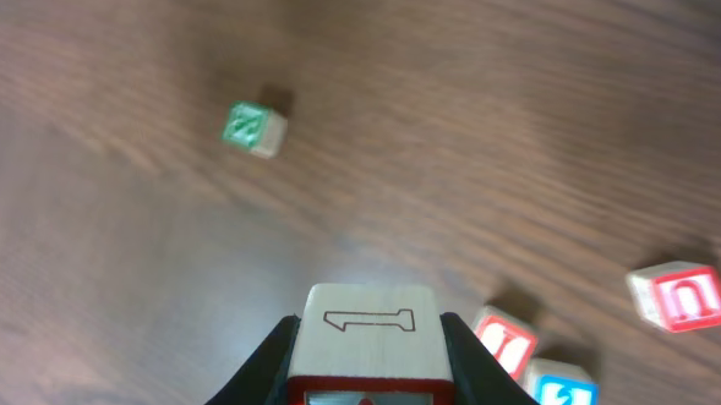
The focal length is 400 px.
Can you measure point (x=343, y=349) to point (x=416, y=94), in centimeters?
23.5 cm.
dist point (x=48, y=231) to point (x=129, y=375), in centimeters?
15.2 cm.
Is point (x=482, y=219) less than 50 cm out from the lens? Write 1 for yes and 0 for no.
1
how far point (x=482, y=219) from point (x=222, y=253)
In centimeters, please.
19.9 cm.
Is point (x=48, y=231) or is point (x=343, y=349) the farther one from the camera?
Point (x=48, y=231).
